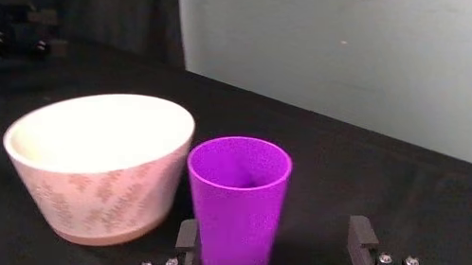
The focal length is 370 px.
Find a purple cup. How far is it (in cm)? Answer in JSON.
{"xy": [240, 173], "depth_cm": 27.6}
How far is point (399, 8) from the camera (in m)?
0.695
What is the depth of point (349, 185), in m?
0.360
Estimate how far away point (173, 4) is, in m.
0.938
